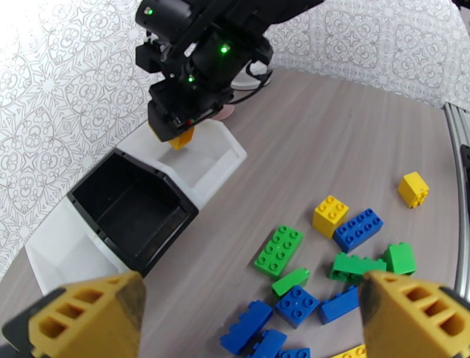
Compared with the yellow brick @ (330, 213), is the blue brick @ (252, 320) further right or left in the photo?
[A] left
[B] right
Answer: [A]
If the gripper stays put, must the green brick @ (282, 245) move to the right to align with it?
[A] No
[B] Yes
Answer: [A]
Choose down or up: on screen, which way is the blue brick @ (252, 320) from the green brick @ (282, 245)?
[A] down
[B] up
Answer: [A]
Say the robot moves its gripper 0.4 m forward in the direction it's pointing. Would the fingertips end up short of where they'd be level with the yellow brick @ (330, 213)?
[A] No
[B] Yes
Answer: [A]
